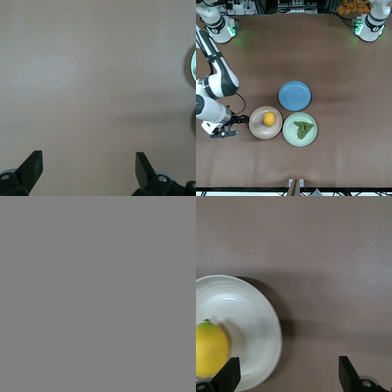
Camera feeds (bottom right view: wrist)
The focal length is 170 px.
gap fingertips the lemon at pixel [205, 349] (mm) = 155
